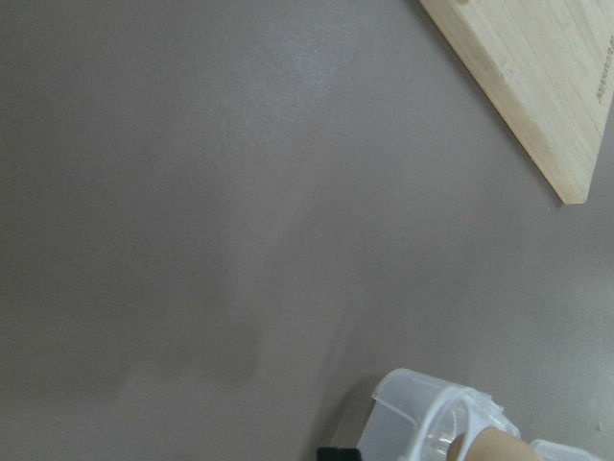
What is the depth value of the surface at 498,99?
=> 29.1 cm
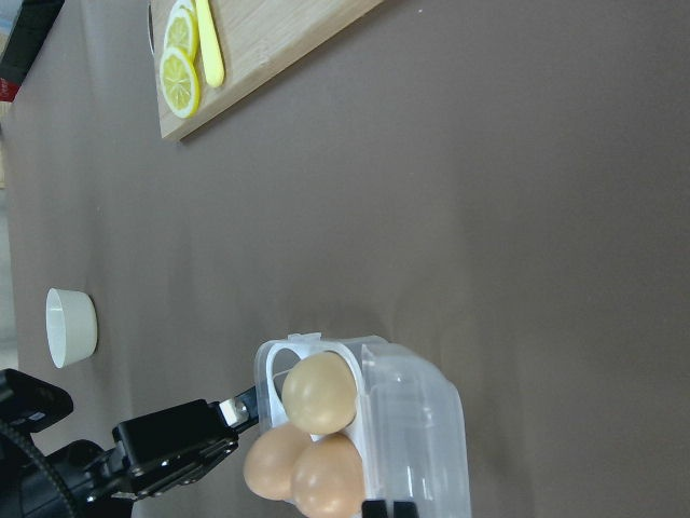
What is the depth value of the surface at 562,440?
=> 22.0 cm
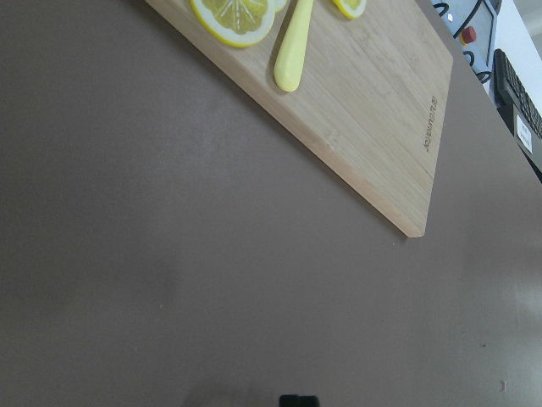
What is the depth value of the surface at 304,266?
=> 28.4 cm
